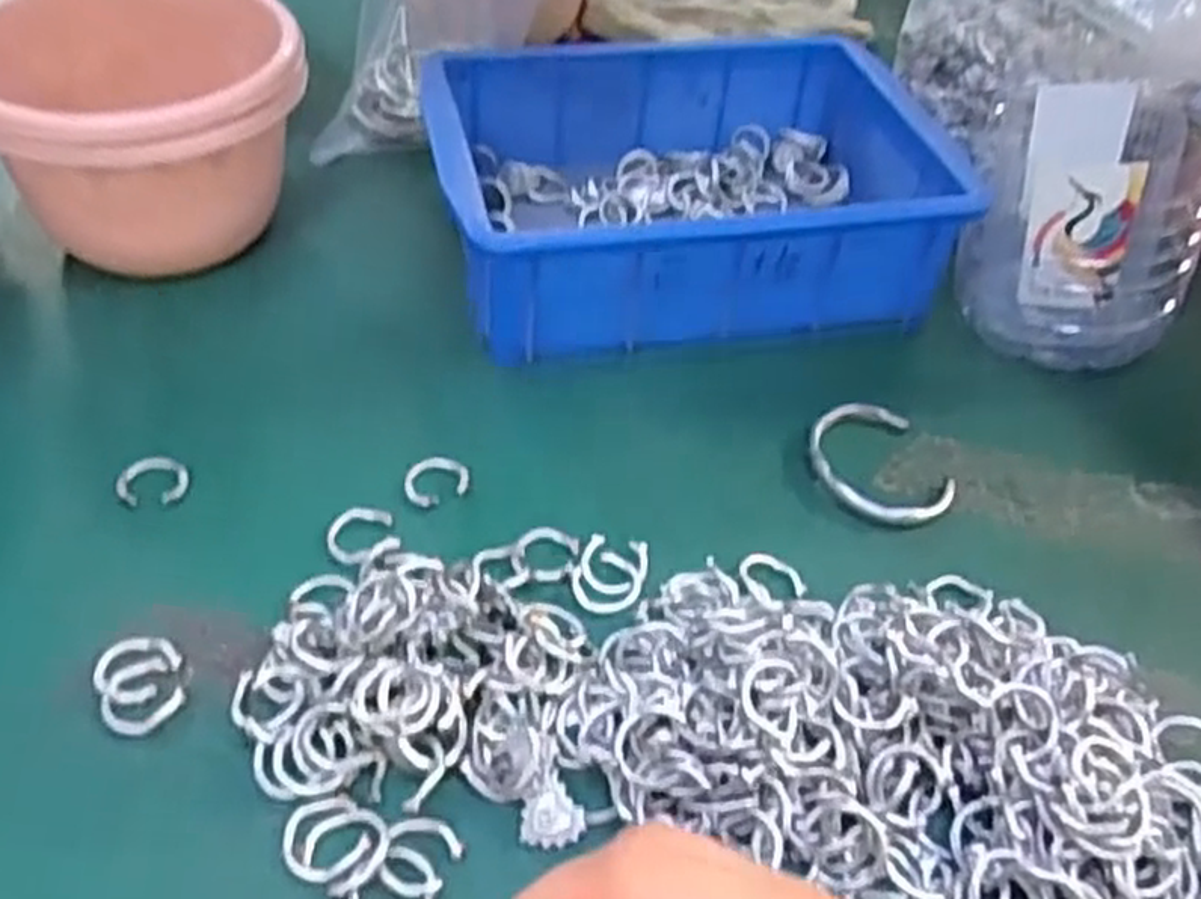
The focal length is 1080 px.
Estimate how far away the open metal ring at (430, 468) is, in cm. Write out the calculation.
Edges: (402, 482), (470, 482)
True size ≈ 2.7 cm
Size in the image = 470 − 402 = 68 px
Distance = focal length × true size ÷ size in the image = 1080 × 2.7 ÷ 68 = 42.9 cm
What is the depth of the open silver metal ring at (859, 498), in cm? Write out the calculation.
Edges: (831, 409), (922, 524)
True size ≈ 6.2 cm
Size in the image = √((922 − 831)² + (524 − 409)²) = 147 px
Distance = focal length × true size ÷ size in the image = 1080 × 6.2 ÷ 147 = 45.6 cm
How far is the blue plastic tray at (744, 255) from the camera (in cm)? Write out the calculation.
Edges: (447, 207), (968, 159)
True size ≈ 26.3 cm
Size in the image = √((968 − 447)² + (207 − 159)²) = 523 px
Distance = focal length × true size ÷ size in the image = 1080 × 26.3 ÷ 523 = 54.3 cm
